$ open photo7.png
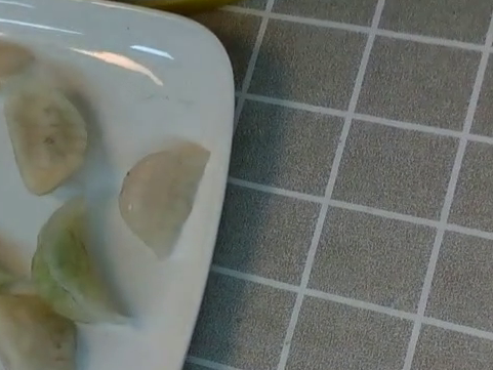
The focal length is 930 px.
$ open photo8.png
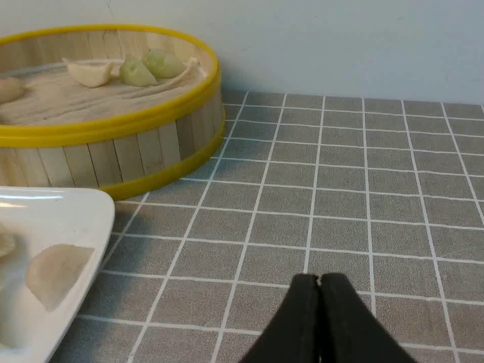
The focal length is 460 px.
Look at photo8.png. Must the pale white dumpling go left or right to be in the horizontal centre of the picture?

right

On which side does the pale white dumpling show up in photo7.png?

left

